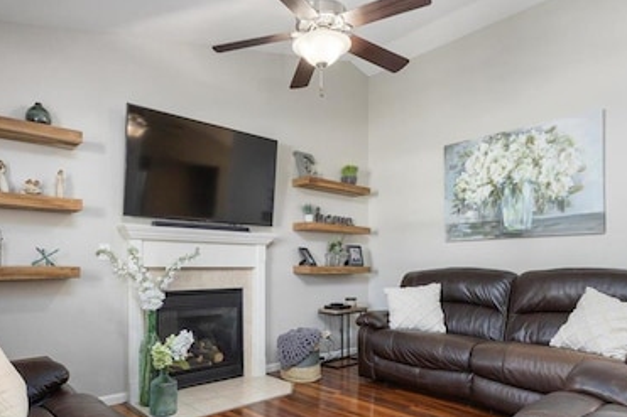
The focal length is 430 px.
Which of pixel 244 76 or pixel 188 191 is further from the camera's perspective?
pixel 244 76

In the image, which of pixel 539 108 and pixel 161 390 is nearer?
pixel 161 390

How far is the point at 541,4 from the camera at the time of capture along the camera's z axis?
3.99m

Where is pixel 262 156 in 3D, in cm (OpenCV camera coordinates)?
(-48, -45, 400)

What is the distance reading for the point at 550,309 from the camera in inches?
130

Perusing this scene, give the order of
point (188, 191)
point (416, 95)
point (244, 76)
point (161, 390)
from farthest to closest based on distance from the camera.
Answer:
point (416, 95), point (244, 76), point (188, 191), point (161, 390)

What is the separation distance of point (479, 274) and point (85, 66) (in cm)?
351

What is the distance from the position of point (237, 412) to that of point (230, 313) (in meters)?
1.08

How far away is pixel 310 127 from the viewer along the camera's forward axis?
4.60 m

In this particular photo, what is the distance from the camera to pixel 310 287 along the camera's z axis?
4.35 meters

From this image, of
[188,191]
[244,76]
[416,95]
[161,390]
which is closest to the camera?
[161,390]

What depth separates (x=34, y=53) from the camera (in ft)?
9.48

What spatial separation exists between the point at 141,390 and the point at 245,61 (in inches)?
117

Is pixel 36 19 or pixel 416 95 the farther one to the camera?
pixel 416 95

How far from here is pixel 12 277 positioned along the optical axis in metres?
2.45

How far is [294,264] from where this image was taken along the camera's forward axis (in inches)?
168

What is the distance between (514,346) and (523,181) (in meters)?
1.57

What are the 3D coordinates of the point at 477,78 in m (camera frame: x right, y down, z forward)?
(1.52, -1.18, 4.32)

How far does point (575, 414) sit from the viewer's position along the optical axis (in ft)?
4.90

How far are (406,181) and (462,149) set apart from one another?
2.21 feet

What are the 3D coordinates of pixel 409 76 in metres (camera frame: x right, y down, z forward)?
(1.00, -1.36, 4.86)

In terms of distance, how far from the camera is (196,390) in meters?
3.21

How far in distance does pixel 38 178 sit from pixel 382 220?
3393 millimetres
